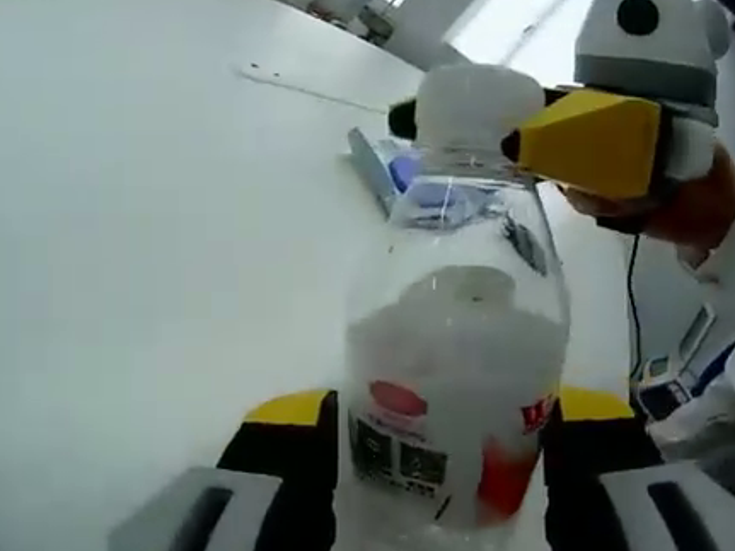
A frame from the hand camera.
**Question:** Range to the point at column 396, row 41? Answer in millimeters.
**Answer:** It's roughly 2761 mm from the lens.

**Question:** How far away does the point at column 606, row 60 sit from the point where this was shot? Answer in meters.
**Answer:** I'd estimate 0.123 m.

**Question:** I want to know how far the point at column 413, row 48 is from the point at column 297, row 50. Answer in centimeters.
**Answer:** That's roughly 269.8 cm.

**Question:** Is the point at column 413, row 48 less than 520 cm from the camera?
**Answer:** yep

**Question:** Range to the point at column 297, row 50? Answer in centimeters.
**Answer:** Approximately 53.7 cm.

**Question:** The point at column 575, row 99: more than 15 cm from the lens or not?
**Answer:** nope

